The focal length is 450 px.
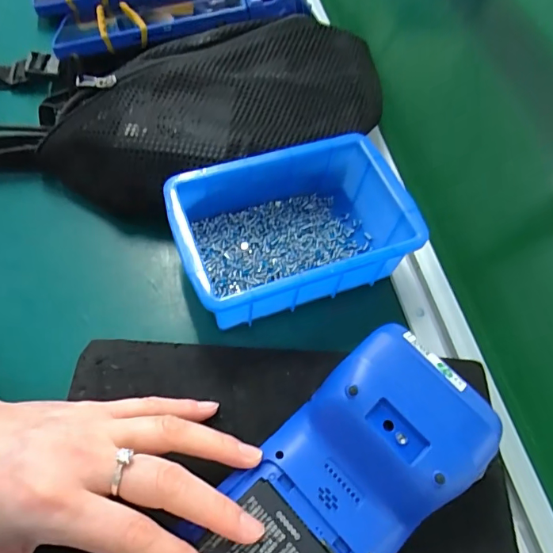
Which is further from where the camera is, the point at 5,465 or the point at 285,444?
the point at 285,444

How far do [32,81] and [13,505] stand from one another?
332 mm

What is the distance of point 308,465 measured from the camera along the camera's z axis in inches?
8.94

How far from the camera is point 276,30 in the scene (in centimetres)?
35.2

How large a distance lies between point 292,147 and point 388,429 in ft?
0.629

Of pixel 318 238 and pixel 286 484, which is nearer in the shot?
pixel 286 484

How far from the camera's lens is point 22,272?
0.971ft

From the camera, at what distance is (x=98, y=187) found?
0.325 metres

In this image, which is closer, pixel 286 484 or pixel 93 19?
pixel 286 484

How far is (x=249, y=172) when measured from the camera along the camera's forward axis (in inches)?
11.71

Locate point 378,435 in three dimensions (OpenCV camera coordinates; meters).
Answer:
(0.048, 0.075, 0.212)

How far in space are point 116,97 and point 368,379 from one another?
25.2 centimetres

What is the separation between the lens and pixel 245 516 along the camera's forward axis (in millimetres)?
207

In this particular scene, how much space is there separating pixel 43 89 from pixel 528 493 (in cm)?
46.3

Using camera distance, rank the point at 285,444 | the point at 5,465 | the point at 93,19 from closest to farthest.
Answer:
the point at 5,465
the point at 285,444
the point at 93,19

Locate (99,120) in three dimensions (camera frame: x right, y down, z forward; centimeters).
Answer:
(-12.1, -10.6, 30.5)

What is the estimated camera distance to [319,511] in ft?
0.714

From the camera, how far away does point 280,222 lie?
326mm

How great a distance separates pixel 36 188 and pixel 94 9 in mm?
183

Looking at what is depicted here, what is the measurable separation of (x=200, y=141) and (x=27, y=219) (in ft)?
0.461

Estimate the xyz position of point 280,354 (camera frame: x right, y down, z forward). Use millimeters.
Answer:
(3, 49, 278)

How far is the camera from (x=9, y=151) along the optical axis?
0.326 m

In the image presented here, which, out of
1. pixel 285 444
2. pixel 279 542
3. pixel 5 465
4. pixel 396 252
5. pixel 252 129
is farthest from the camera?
pixel 252 129
